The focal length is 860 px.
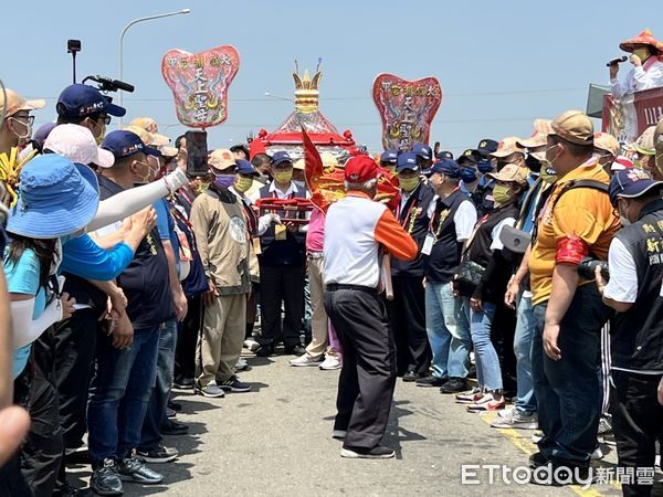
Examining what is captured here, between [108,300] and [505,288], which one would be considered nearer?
[108,300]

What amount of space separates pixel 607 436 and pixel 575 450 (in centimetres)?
124

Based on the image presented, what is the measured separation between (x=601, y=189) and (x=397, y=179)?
14.4 feet

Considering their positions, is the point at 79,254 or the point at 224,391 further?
the point at 224,391

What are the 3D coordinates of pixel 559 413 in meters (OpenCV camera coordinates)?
(1.53, 1.11, 5.76)

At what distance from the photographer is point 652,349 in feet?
14.7

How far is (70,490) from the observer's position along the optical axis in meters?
5.04

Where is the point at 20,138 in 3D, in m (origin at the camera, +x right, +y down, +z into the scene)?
(-2.05, -0.73, 5.65)

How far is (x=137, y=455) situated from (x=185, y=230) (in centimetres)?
214

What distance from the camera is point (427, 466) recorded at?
5.97 m

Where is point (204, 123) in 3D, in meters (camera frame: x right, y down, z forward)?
(-2.10, -2.08, 14.24)

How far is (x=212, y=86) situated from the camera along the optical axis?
14258 millimetres

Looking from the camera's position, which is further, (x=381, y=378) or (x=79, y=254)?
(x=381, y=378)

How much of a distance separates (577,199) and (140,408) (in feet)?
10.1

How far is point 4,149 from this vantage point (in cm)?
543

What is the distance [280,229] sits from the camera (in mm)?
10531

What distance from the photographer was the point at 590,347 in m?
5.39

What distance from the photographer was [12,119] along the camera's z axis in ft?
18.2

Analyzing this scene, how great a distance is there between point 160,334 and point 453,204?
346 cm

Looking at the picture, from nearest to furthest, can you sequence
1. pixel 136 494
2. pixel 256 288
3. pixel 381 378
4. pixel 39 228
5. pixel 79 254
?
pixel 39 228 < pixel 79 254 < pixel 136 494 < pixel 381 378 < pixel 256 288

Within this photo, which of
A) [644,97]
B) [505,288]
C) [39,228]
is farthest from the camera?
[644,97]

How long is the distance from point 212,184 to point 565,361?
433 cm

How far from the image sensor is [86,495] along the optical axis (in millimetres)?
5148
